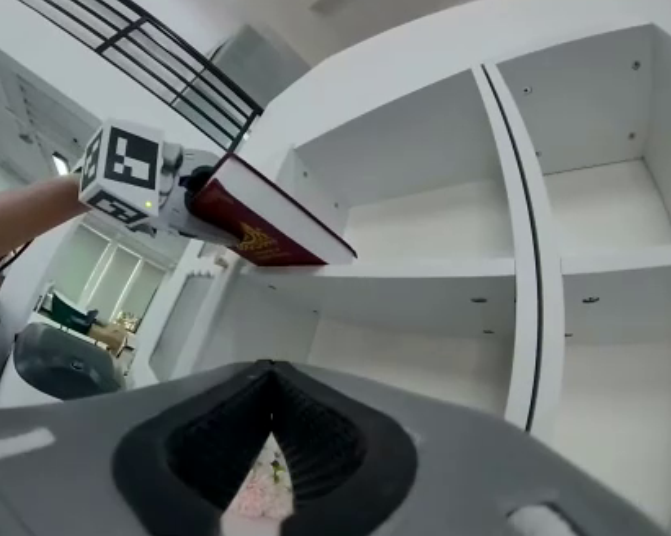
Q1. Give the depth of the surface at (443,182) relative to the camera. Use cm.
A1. 51.4 cm.

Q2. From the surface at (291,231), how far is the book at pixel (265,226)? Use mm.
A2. 31 mm.

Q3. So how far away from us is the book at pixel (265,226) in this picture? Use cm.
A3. 26.7 cm.

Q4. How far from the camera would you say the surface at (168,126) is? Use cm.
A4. 140.2 cm.

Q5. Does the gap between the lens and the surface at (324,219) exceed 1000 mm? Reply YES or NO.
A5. NO.

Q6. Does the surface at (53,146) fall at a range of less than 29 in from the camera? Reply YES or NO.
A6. NO.

